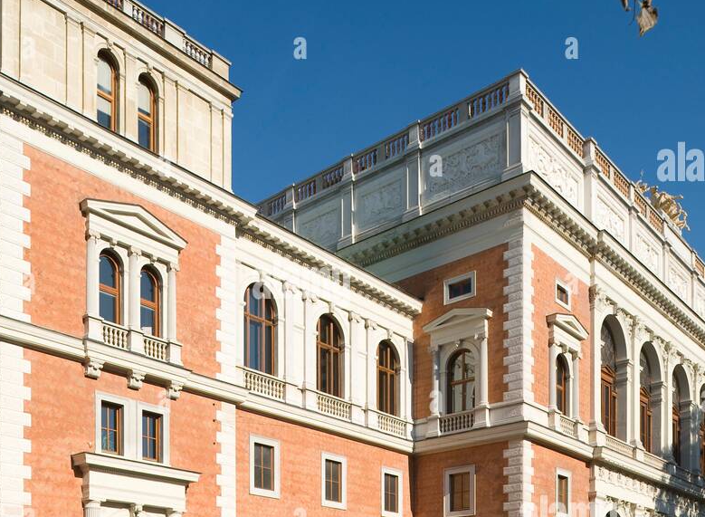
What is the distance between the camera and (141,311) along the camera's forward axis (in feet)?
106

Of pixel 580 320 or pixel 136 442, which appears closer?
pixel 136 442

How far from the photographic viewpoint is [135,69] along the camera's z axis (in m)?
33.8

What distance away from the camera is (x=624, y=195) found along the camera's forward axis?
52259mm

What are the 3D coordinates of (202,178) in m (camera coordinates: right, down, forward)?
(-4.96, -2.62, 34.79)

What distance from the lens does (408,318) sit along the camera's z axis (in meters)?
45.3

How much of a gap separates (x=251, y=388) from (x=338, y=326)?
20.4 ft

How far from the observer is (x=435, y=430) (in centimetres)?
4332

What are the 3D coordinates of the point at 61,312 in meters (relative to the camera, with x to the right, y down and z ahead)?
(-8.27, 1.53, 29.50)

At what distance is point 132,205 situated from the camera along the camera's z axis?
32291 millimetres

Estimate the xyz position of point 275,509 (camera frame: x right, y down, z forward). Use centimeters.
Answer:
(-270, 881, 3651)

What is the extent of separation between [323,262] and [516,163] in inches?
339

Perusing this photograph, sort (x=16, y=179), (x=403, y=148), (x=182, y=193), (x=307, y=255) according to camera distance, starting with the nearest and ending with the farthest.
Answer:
1. (x=16, y=179)
2. (x=182, y=193)
3. (x=307, y=255)
4. (x=403, y=148)

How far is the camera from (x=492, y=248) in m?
43.0

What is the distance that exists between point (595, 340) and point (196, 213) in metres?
20.7

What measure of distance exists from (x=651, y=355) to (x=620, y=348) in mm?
4895

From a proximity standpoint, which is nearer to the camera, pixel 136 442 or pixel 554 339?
pixel 136 442

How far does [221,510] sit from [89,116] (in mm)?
12943

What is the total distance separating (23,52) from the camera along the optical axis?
1183 inches

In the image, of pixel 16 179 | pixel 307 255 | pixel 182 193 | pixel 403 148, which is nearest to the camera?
pixel 16 179

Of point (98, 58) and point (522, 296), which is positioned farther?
point (522, 296)

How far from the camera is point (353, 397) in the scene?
41.7 m

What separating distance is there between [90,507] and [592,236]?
26.5 m
